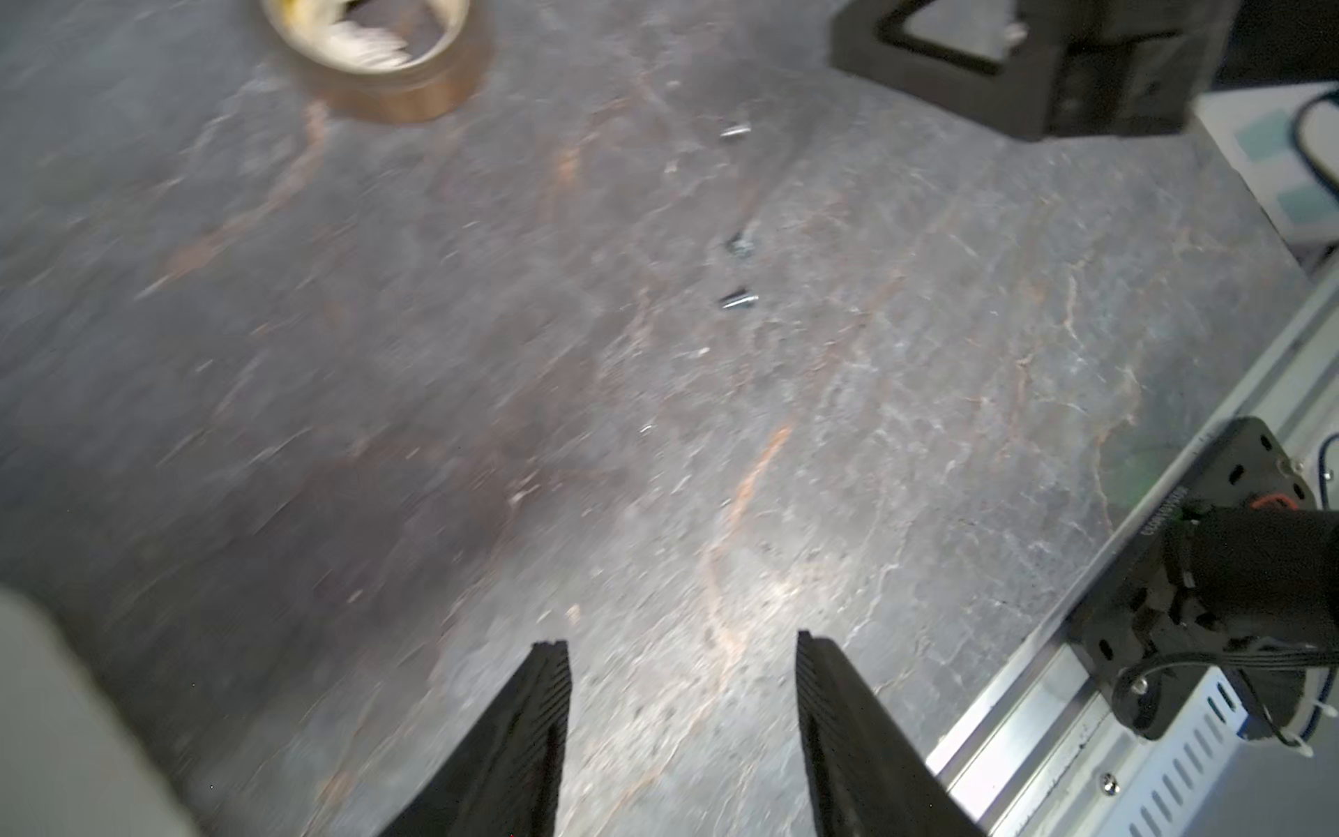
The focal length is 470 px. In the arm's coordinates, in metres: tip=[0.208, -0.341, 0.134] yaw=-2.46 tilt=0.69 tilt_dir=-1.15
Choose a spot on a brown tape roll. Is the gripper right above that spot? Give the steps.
Brown tape roll: at (415, 91)
Going straight down, the gripper lands at: (620, 581)
Gap right in the picture ≈ -0.096 m
Gap up in the picture ≈ 0.202 m
Picture right, in the arm's axes = (cos(yaw), sin(yaw)) = (cos(-2.46), sin(-2.46)) = (-0.777, -0.630)
Picture up, in the arm's axes = (-sin(yaw), cos(yaw)) = (0.630, -0.777)
Move = gap right × picture right + gap up × picture up = -0.096 × (-0.777, -0.630) + 0.202 × (0.630, -0.777) = (0.202, -0.096) m
New position = tip + move = (0.208, -0.341) + (0.202, -0.096) = (0.410, -0.437) m
Distance to move = √(0.202² + (-0.096)²) = 0.224 m
Lined up (within 0.02 m)? 0.224 ≥ 0.02, so no
